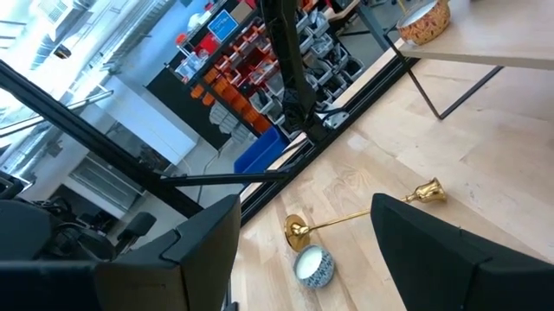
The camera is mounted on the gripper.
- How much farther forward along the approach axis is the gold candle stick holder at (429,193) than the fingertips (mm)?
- About 230 mm, forward only.
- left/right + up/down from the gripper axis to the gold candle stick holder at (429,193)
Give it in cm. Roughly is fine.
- Move the gripper 19 cm right and 12 cm down.
